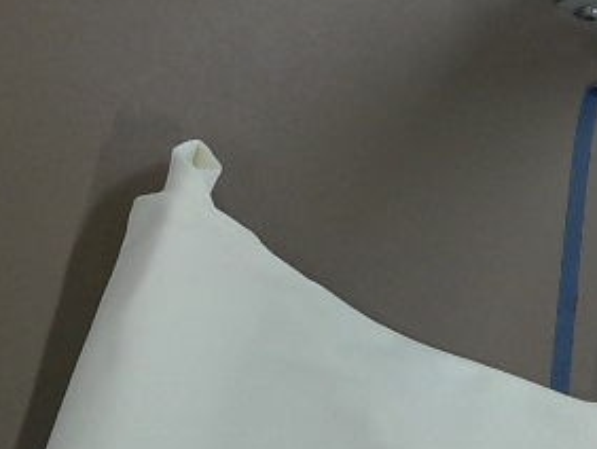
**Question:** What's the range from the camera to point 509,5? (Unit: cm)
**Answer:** Roughly 45.0 cm.

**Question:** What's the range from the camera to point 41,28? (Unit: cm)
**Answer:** Roughly 31.9 cm.

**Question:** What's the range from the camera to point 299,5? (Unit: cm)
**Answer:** Roughly 38.5 cm.

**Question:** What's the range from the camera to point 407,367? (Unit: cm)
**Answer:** Roughly 37.7 cm.

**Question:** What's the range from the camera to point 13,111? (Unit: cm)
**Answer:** Roughly 30.8 cm.

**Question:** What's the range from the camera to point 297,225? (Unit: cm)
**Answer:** Roughly 36.3 cm.

